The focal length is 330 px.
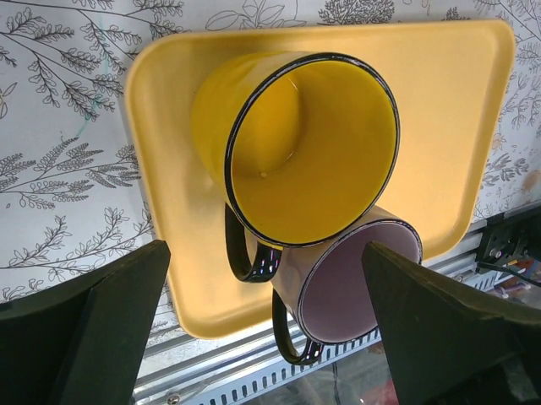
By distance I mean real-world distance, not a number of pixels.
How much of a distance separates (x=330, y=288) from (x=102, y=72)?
0.170m

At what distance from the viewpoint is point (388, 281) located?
121 mm

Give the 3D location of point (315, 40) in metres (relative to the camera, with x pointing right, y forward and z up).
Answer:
(0.028, 0.209, 0.107)

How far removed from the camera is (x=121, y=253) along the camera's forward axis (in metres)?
0.217

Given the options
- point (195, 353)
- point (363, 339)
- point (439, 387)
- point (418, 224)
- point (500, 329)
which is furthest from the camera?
point (363, 339)

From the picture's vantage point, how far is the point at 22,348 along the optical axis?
6.4cm

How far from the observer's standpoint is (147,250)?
0.425 feet

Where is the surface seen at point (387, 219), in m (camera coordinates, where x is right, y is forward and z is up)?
(0.063, 0.181, -0.007)

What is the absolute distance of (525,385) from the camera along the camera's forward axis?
60mm

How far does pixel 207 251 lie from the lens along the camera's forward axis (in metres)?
0.240

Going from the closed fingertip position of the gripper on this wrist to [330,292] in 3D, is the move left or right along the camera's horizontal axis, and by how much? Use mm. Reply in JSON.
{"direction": "right", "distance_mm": 37}

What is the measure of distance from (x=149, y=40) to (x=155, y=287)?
13.0 centimetres

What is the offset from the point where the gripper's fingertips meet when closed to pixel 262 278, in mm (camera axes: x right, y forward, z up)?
(-2, 27, -20)

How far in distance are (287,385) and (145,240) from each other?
24.2 centimetres

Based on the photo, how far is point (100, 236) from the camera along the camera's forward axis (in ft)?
0.678

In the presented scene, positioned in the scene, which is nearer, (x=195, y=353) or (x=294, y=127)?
(x=294, y=127)

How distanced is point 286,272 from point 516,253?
1.259ft

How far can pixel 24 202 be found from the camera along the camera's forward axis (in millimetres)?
181

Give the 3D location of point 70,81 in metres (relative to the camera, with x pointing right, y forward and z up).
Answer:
(-0.104, 0.168, 0.065)

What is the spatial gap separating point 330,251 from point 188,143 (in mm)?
107

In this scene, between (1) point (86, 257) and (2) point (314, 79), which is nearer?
(2) point (314, 79)

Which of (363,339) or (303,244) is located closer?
(303,244)

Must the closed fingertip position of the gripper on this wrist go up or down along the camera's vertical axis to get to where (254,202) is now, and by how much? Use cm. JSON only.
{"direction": "up", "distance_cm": 2.1}

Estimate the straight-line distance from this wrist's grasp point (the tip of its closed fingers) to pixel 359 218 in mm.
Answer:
54

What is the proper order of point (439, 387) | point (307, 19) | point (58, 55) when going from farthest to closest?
point (307, 19), point (58, 55), point (439, 387)

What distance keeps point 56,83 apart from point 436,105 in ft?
0.893

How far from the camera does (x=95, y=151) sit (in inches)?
7.31
